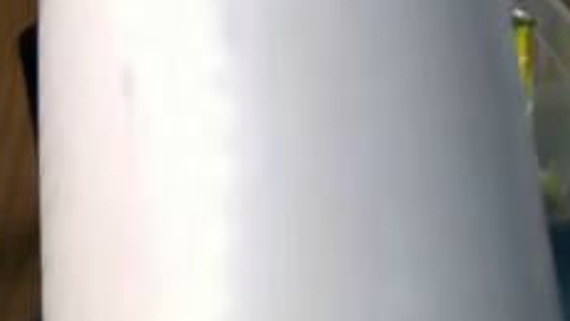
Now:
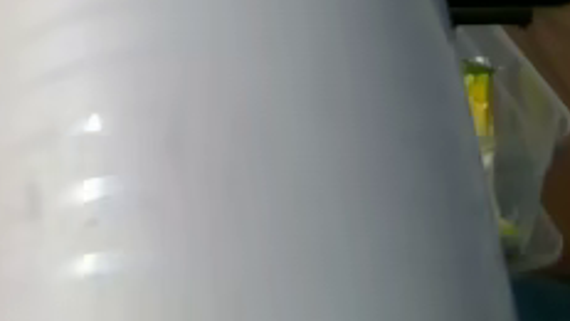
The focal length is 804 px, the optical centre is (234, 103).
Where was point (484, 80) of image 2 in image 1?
[524, 33]
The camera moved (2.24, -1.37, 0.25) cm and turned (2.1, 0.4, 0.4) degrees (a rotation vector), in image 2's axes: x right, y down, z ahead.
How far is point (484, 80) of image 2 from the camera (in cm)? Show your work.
In image 1: (524, 33)
Lens distortion: small
Corrected for the turn = (524, 33) rotated by (-2.1, -0.4, -0.4) degrees = (517, 61)
Shift in x = 517 - 484 = 33 px
Pixels from centre = 517 - 234 = 283 px
Depth = (focal length * move right - pixels from centre * move ahead) / shift = (804 * 2.24 - 283 * 0.25) / 33 = (1800.96 - 70.75) / 33 = 1730.21 / 33 = 52.4 cm
